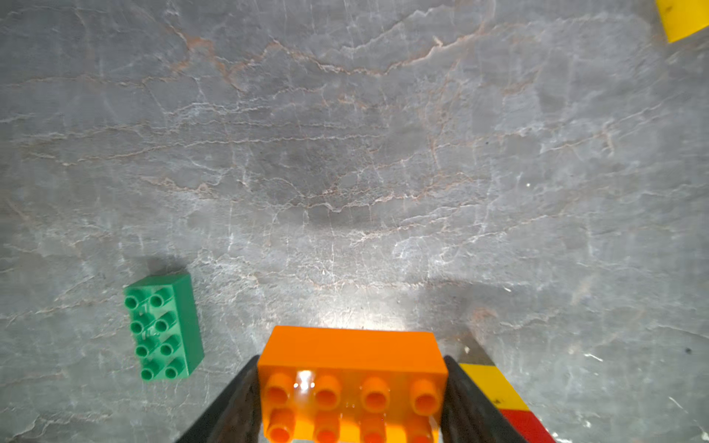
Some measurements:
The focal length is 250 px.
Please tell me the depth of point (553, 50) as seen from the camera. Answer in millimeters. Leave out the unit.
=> 156
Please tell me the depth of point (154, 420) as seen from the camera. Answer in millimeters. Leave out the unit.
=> 197
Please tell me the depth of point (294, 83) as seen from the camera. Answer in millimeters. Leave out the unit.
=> 157
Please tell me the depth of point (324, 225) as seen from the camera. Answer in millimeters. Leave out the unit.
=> 172
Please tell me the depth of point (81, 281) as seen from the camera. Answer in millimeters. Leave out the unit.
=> 177
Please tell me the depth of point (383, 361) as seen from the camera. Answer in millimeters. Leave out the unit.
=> 84
